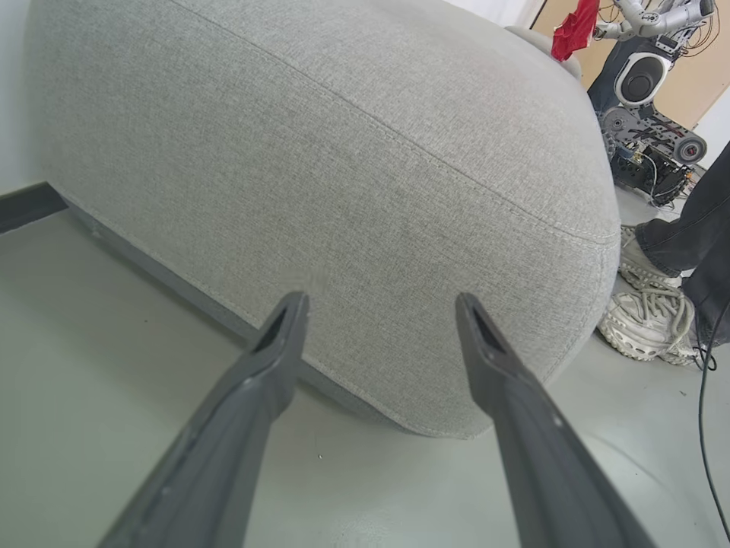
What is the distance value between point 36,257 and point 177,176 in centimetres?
27.5

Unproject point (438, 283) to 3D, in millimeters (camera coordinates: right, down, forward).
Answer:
(52, 7, 255)

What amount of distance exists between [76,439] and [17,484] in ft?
0.17

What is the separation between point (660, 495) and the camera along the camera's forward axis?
51.1cm

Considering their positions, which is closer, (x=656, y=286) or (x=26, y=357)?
(x=26, y=357)

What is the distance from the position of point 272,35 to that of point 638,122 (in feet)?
6.62

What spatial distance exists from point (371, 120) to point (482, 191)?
0.09 metres

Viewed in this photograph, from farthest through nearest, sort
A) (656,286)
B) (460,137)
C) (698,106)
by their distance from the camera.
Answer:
(698,106)
(656,286)
(460,137)

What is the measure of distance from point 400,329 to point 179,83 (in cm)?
24.5

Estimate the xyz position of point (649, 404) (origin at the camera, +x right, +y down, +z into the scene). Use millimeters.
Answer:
(545, 249, 654)

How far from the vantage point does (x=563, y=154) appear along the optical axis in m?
0.28

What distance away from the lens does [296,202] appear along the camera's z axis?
273 mm

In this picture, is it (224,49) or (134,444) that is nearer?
(224,49)

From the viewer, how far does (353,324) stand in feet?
0.98

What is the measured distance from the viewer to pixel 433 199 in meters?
0.24

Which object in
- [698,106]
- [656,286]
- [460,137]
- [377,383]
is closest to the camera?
[460,137]

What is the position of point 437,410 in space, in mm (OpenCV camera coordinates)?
(64, 118, 311)

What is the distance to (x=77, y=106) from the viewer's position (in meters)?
0.32

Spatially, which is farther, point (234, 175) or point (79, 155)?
point (79, 155)

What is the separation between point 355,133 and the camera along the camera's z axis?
0.25 meters

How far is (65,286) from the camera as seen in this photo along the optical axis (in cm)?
42.6

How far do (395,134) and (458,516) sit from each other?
1.406ft

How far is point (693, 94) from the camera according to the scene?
9.142 feet
